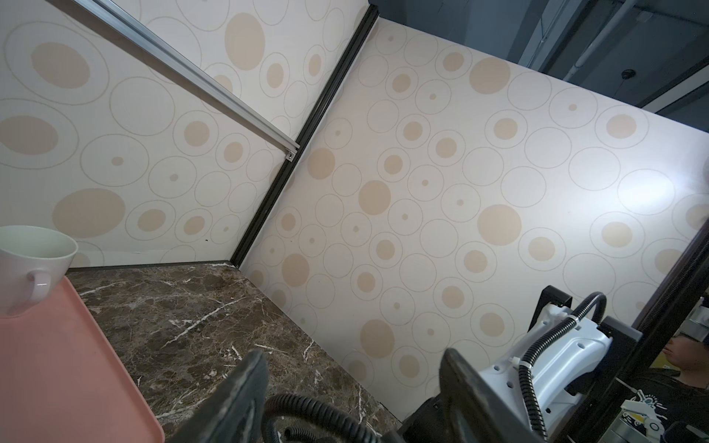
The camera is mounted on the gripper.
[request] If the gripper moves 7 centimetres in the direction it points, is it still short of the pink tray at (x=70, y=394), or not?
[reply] Yes.
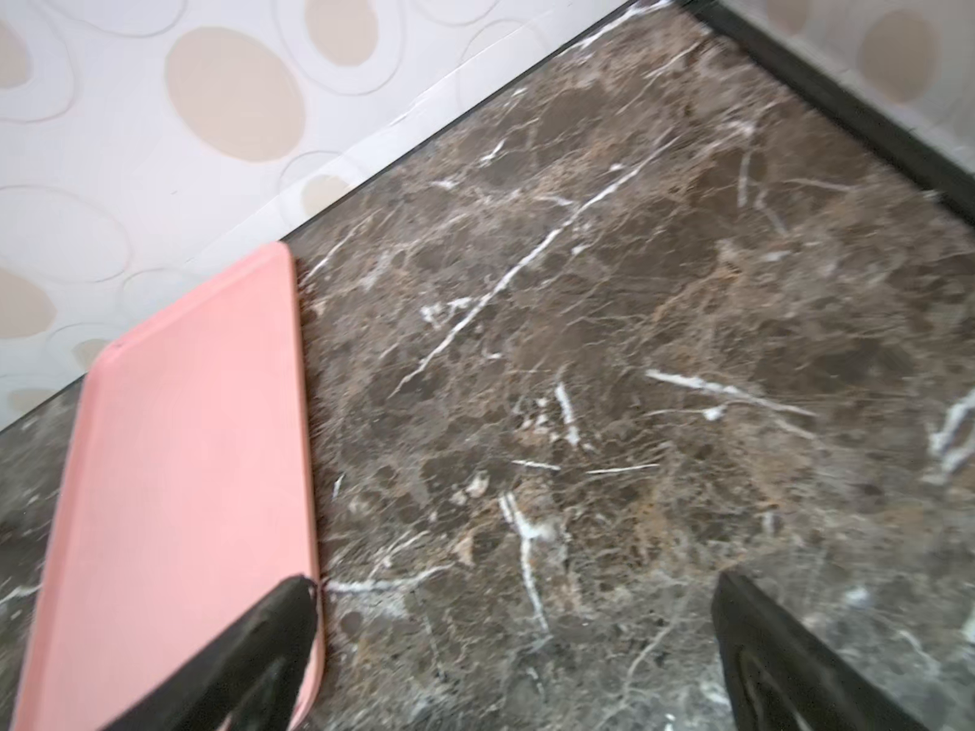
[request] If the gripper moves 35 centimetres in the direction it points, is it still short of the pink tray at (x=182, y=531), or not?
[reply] No.
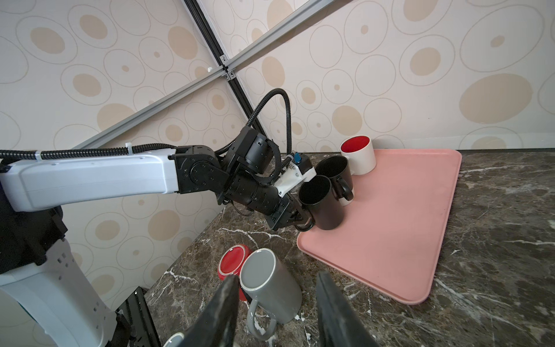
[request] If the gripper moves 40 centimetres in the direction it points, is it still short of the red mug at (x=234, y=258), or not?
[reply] No.
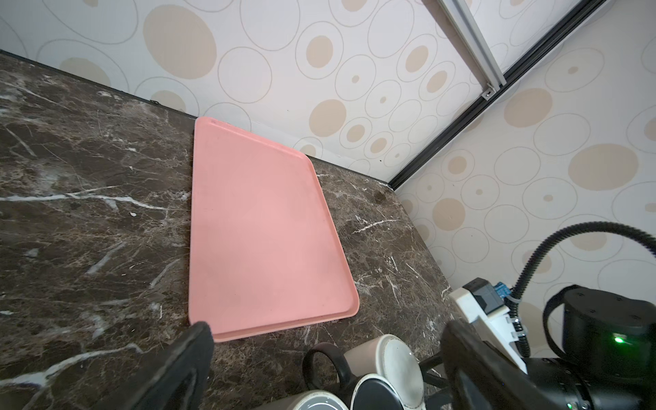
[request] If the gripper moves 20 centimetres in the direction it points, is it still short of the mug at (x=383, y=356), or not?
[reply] No.
